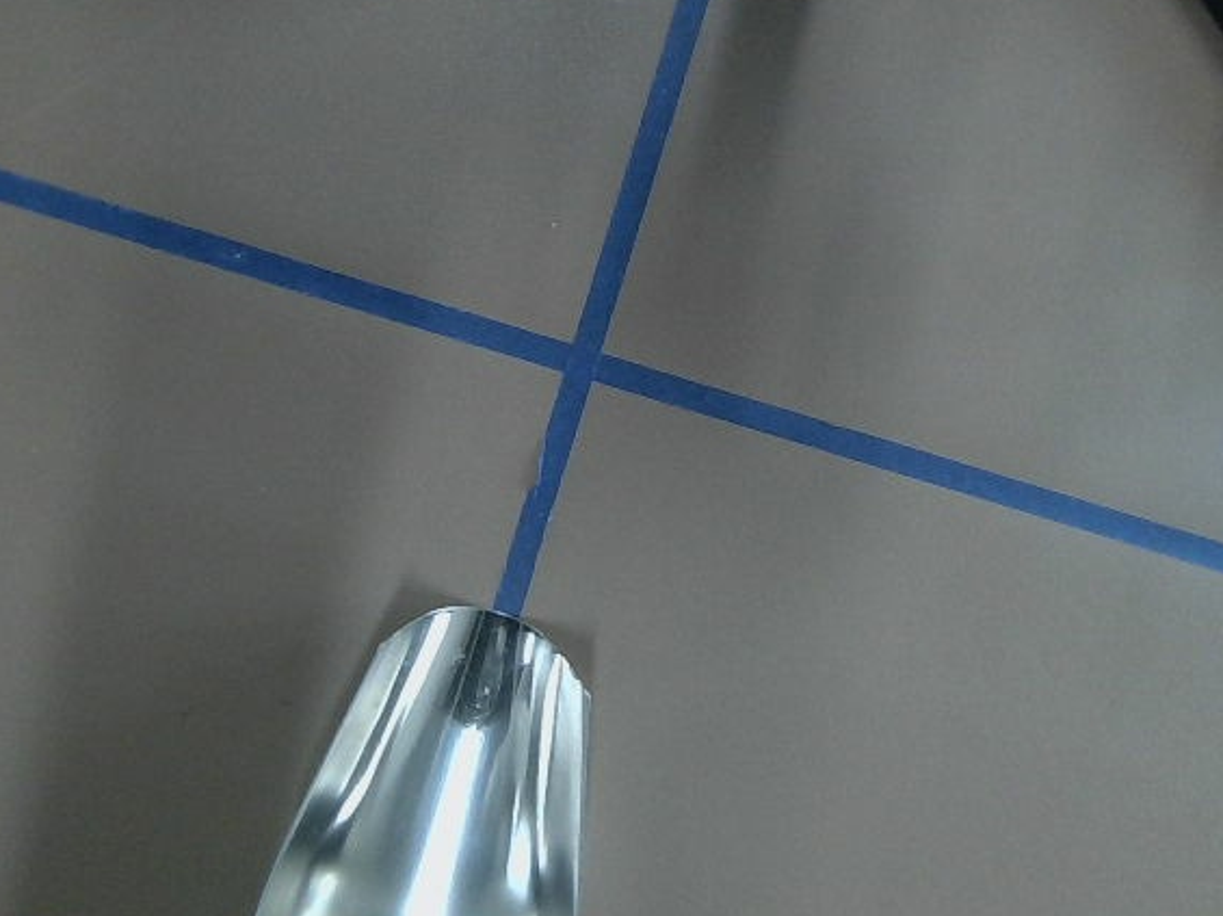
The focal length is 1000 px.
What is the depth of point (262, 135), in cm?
32.6
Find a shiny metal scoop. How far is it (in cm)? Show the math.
Pixel: (427, 858)
Endpoints: (310, 788), (583, 796)
Size in the image = √((583 - 310)² + (796 - 788)²) = 273 px
Physical size ≈ 8.8 cm
Distance = focal length · physical size / size in the image = 1000 · 8.8 / 273 = 32.2 cm
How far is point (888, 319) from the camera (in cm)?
34.6
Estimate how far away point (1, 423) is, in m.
0.324
